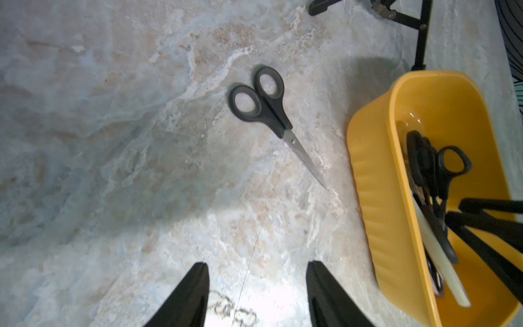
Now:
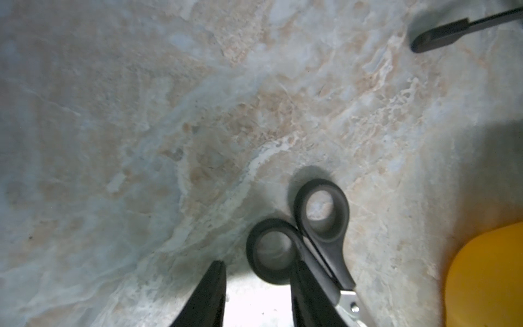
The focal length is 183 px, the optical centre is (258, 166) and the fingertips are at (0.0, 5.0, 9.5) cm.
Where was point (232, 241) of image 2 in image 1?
[220, 98]
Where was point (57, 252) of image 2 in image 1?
[120, 90]
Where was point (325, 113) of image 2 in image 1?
[266, 38]
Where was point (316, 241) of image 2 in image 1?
[267, 98]
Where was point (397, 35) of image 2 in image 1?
[300, 6]
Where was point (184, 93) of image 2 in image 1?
[190, 18]
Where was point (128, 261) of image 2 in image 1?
[161, 101]
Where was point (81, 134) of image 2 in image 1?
[135, 31]
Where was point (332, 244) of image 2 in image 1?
[276, 100]
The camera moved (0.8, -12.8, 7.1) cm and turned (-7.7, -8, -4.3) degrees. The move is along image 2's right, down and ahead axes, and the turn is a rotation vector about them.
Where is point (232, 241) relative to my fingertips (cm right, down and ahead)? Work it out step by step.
Same point in image 1: (220, 98)
Lens distortion: small
Corrected for the turn = (220, 98) rotated by (7.7, 8, 4.3) degrees = (251, 68)
Shift in y = 68 - 241 = -173 px
Pixels from centre = 68 - 166 = -98 px
Depth = (focal length × move down - pixels from centre × move ahead) / shift = (183 × (-12.8) - (-98) × 7.1) / (-173) = (-2342.4 - (-695.8)) / (-173) = -1646.6 / (-173) = 9.5 cm
Right of the camera ≈ -1.3 cm
Down from the camera ≈ 3.6 cm
Offset = (right, down, depth) - fingertips = (-1.3, 3.6, 9.5) - (0.0, 5.0, 9.5) = (-1.3, -1.4, 0.0) cm
Would closing now pinch that exact spot? maybe
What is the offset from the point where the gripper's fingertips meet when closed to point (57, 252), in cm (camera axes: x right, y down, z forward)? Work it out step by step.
Same point in image 1: (120, 90)
Lens distortion: small, but non-square pixels can throw off triangulation
Estimated depth ≈ 8.8 cm
Right of the camera ≈ -9.7 cm
Down from the camera ≈ 3.9 cm
Offset = (right, down, depth) - fingertips = (-9.7, 3.9, 8.8) - (0.0, 5.0, 9.5) = (-9.7, -1.1, -0.7) cm
Would closing now pinch that exact spot? no
